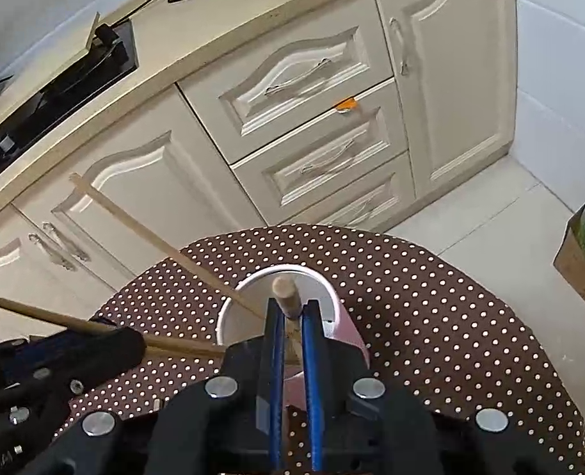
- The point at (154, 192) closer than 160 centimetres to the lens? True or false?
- True.
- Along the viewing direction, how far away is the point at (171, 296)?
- Around 41 centimetres.
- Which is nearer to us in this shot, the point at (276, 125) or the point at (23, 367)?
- The point at (23, 367).
